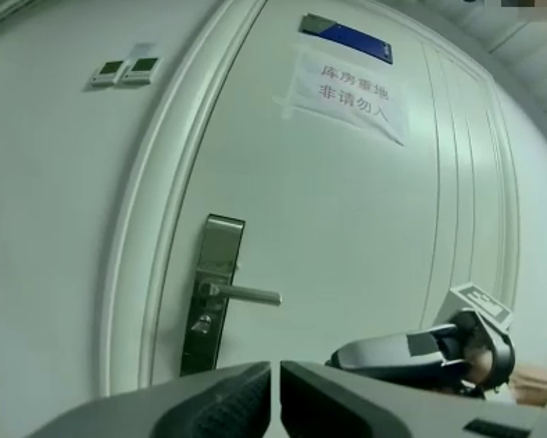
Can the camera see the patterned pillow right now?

nope

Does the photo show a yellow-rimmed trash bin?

nope

